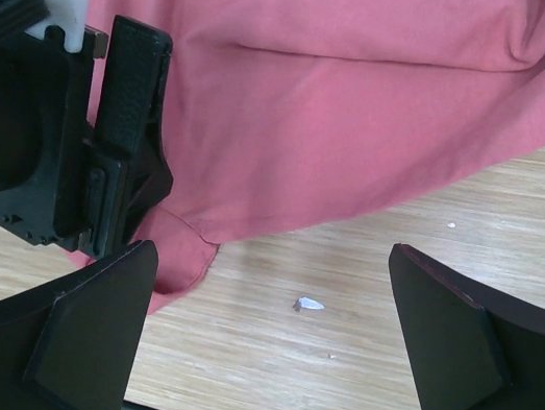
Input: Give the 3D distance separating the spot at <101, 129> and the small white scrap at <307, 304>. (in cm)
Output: 17
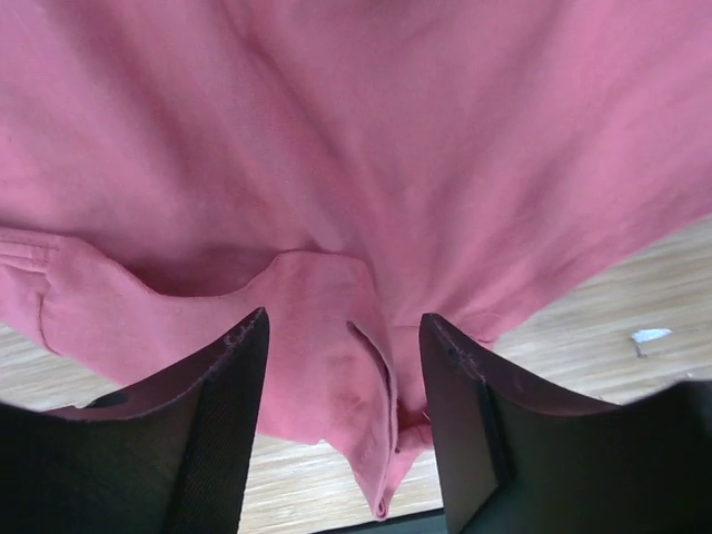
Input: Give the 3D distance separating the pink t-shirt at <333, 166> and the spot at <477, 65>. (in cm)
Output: 6
